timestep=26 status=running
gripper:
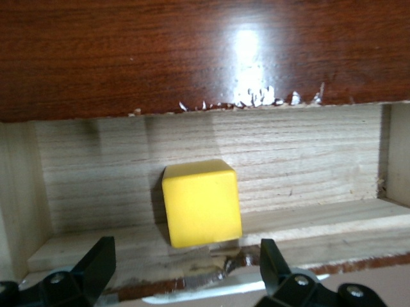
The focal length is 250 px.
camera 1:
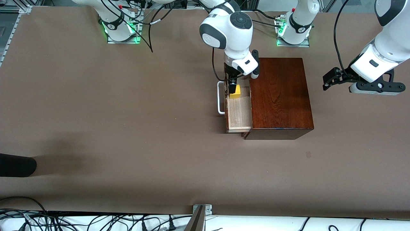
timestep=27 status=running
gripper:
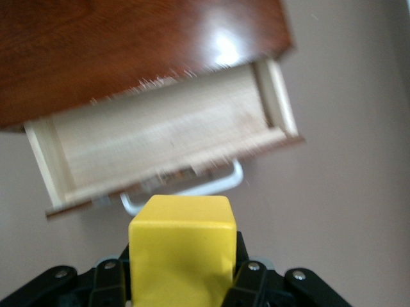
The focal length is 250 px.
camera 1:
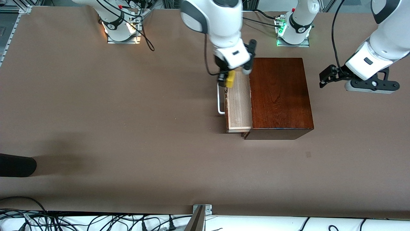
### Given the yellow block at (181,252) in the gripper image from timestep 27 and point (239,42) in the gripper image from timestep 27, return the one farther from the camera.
point (239,42) in the gripper image from timestep 27

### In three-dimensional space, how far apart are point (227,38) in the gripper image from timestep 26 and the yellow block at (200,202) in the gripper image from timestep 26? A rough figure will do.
about 0.10 metres

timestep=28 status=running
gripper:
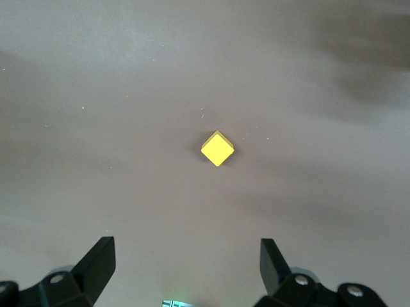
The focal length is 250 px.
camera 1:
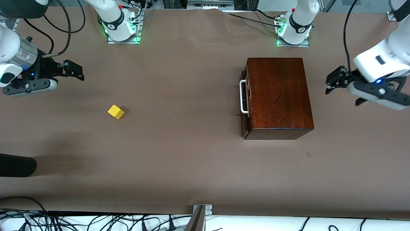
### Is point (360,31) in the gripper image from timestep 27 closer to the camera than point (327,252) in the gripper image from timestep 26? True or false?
false

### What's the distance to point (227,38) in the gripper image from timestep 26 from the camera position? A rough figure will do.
about 0.12 metres

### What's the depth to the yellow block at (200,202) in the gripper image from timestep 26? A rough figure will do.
about 0.16 metres

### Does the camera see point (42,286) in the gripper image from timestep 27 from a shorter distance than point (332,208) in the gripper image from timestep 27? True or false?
true

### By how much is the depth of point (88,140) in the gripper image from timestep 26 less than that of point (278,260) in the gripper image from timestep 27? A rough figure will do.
0.31 metres

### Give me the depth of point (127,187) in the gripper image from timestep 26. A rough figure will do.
about 0.20 metres

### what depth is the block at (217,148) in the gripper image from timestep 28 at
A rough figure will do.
about 0.50 metres

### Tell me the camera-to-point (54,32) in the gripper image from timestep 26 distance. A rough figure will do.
about 0.11 metres

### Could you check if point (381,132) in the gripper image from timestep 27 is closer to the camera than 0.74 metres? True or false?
true

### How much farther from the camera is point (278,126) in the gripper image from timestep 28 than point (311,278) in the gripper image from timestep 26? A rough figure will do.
0.42 metres

